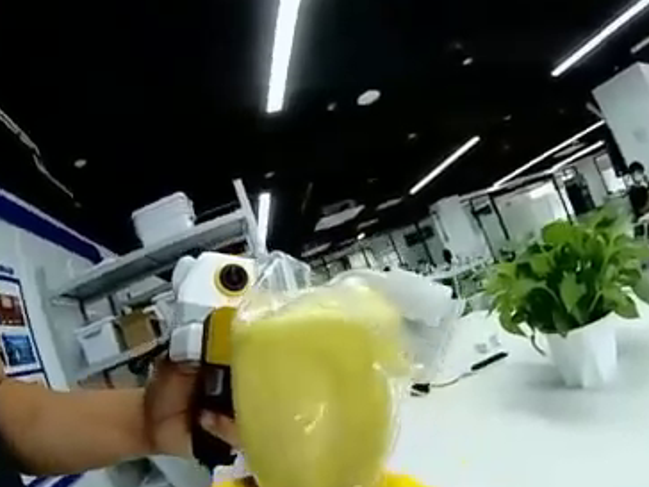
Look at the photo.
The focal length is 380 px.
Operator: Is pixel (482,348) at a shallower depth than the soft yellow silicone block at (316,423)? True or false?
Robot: false
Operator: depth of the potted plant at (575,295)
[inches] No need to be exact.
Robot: ~20 inches
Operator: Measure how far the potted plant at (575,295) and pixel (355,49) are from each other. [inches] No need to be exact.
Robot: ~107 inches
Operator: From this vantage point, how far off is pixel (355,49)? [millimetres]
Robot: ~2677 millimetres
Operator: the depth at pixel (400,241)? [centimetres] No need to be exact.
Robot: ~586 centimetres
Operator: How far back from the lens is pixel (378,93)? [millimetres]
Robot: ~3364 millimetres
